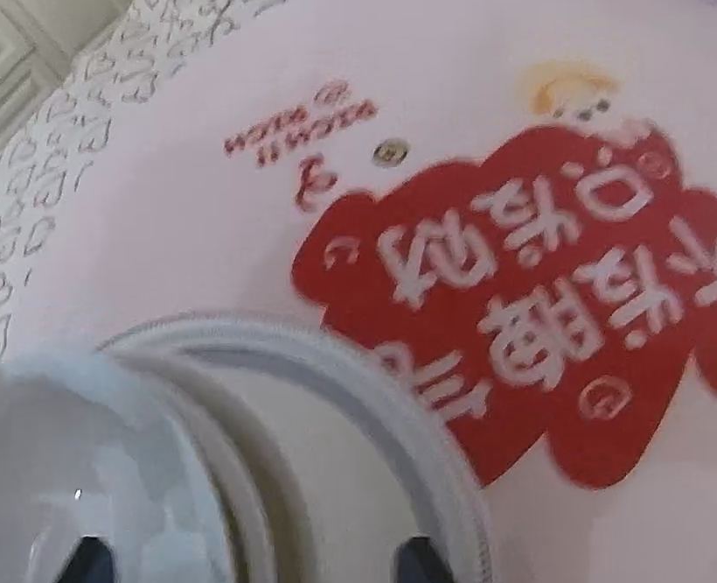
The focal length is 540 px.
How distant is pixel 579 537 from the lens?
0.554 ft

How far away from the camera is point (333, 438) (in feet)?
0.59

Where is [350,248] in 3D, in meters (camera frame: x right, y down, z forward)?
(-0.003, -0.020, 0.246)

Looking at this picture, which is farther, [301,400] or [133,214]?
[133,214]

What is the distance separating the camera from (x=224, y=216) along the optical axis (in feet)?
0.90

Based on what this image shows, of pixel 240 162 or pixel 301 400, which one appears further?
pixel 240 162

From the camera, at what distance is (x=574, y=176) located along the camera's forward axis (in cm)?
24.5

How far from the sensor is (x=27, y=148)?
45.14 inches

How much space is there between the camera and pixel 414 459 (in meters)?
0.16

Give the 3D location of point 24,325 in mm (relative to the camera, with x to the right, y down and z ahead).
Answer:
(-194, 13, 273)

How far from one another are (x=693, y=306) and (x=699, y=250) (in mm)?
31

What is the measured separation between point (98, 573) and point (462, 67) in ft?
1.00

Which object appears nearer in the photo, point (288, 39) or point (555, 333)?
point (555, 333)

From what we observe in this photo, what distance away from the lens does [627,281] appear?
214 millimetres

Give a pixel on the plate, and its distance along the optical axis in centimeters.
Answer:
[350,530], 16.9 centimeters

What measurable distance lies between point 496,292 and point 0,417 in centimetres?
19.1

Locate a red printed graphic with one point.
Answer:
(525,285)

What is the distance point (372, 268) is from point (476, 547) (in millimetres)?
131

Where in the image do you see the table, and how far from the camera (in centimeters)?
(699, 530), 16.0 centimeters

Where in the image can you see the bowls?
(45, 571)

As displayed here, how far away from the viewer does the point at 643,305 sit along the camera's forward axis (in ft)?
0.68
